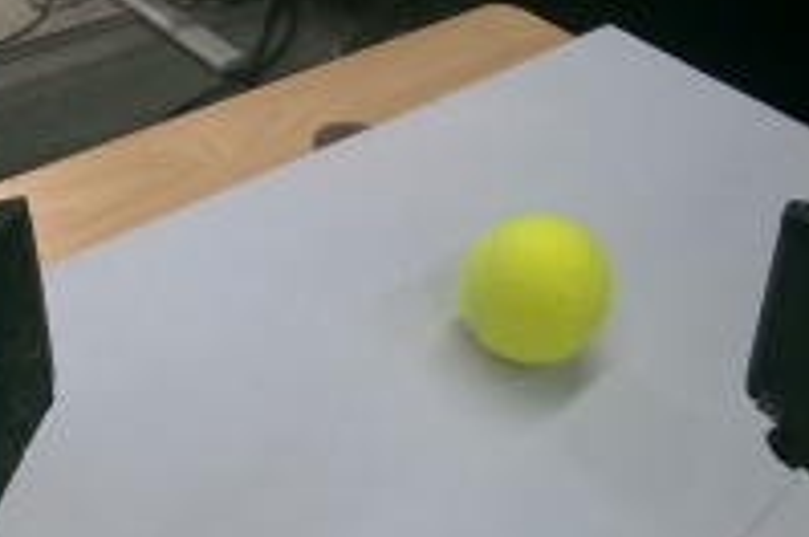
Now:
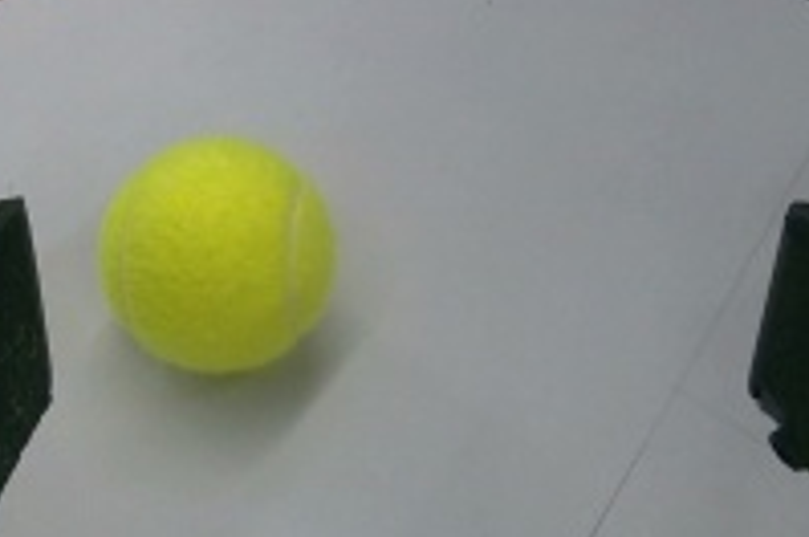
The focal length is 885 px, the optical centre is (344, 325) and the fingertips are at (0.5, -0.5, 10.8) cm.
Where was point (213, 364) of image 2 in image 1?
[525, 355]
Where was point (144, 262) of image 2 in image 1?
[503, 274]
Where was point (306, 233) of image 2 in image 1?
[602, 276]
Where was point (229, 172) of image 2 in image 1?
[561, 230]
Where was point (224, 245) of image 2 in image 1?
[556, 269]
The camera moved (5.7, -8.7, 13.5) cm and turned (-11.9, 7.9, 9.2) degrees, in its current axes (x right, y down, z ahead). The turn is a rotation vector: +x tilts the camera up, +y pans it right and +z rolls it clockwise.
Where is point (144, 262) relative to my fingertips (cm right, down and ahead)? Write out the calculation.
Same point in image 1: (503, 274)
Lens distortion: small
Without the rotation = (503, 274) rotated by (11.9, -7.9, -9.2) degrees = (358, 71)
Parallax in x = 358 - 144 = 214 px
Pixels from centre = 358 - 344 = 14 px
Depth = (focal length * move right - pixels from centre * move ahead) / parallax = (885 * 5.7 - 14 * 13.5) / 214 = (5044.5 - 189) / 214 = 4855.5 / 214 = 22.7 cm
Right of the camera = (x - centre x) * depth / focal length = (144 - 344) * 22.7 / 885 = -5.1 cm
Down from the camera = (y - centre y) * depth / focal length = (262 - 325) * 22.7 / 885 = -1.6 cm
From the fingertips = (right, down, depth) - fingertips = (-5.1, -1.6, 22.7) - (0.5, -0.5, 10.8) = (-5.6, -1.1, 11.9) cm
Between the fingers? no
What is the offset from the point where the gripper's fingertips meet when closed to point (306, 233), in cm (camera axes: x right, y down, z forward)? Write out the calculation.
Same point in image 1: (602, 276)
Lens distortion: small
Without the rotation = (602, 276) rotated by (11.9, -7.9, -9.2) degrees = (455, 60)
Parallax in y = 60 - 233 = -173 px
Pixels from centre = 60 - 325 = -265 px
Depth = (focal length * move down - pixels from centre * move ahead) / parallax = (885 * (-8.7) - (-265) * 13.5) / (-173) = (-7699.5 - (-3577.5)) / (-173) = -4122 / (-173) = 23.8 cm
Right of the camera = (x - centre x) * depth / focal length = (306 - 344) * 23.8 / 885 = -1.0 cm
Down from the camera = (y - centre y) * depth / focal length = (233 - 325) * 23.8 / 885 = -2.5 cm
From the fingertips = (right, down, depth) - fingertips = (-1.0, -2.5, 23.8) - (0.5, -0.5, 10.8) = (-1.5, -2.0, 13.0) cm
Between the fingers? no
